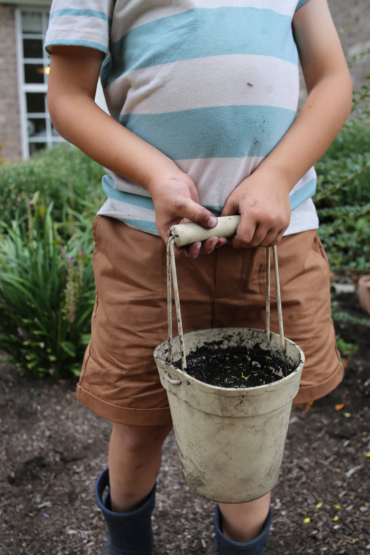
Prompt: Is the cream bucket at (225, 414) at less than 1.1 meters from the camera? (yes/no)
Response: Yes.

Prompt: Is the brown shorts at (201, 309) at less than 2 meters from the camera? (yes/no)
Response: Yes.

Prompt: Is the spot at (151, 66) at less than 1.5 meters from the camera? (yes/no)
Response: Yes.

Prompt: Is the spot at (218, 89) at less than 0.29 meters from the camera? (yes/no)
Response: No.

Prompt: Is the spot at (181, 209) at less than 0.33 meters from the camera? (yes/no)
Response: No.

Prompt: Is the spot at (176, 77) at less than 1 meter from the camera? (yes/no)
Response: Yes.

